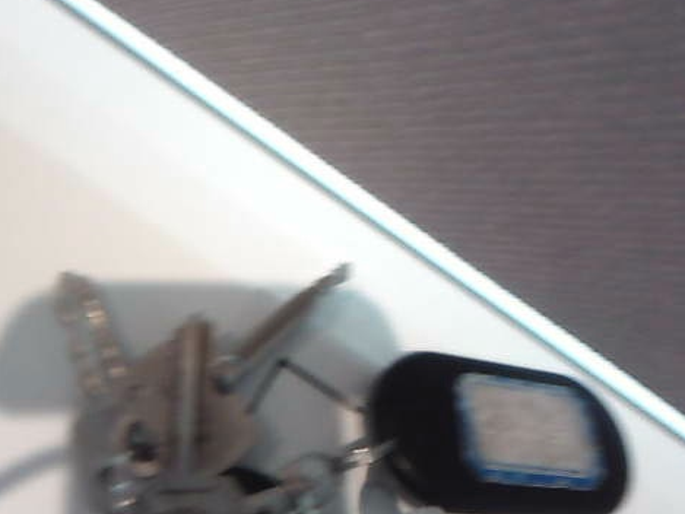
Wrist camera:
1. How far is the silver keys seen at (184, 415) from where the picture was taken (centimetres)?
From where the picture was taken, the silver keys seen at (184, 415) is about 13.4 cm away.
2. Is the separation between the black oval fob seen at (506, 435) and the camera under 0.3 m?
yes
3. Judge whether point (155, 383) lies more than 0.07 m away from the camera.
yes
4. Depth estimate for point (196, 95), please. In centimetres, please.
The estimated depth of point (196, 95) from the camera is 16.8 cm.
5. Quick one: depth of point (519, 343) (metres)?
The range from the camera to point (519, 343) is 0.177 m.
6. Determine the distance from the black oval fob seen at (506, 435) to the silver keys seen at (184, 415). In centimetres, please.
The 3D distance between the black oval fob seen at (506, 435) and the silver keys seen at (184, 415) comes to 7.1 cm.
